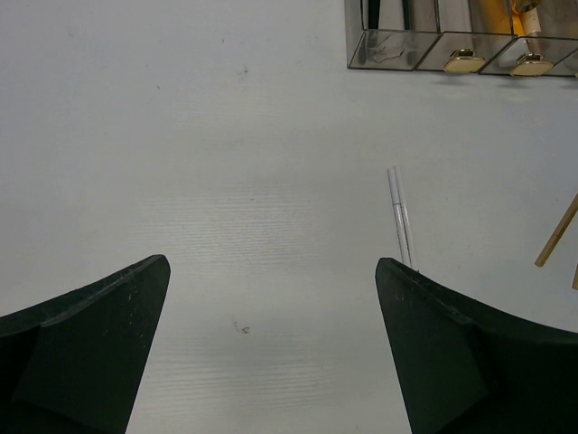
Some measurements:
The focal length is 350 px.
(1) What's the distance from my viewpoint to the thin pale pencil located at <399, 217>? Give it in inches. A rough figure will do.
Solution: 15in
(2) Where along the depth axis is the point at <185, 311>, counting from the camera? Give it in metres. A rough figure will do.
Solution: 0.34m
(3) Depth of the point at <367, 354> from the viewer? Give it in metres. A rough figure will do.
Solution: 0.35m
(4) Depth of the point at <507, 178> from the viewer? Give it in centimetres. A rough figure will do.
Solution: 39cm
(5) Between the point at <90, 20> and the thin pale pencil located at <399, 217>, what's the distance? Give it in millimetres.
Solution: 396mm
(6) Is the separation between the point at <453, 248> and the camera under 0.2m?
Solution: no
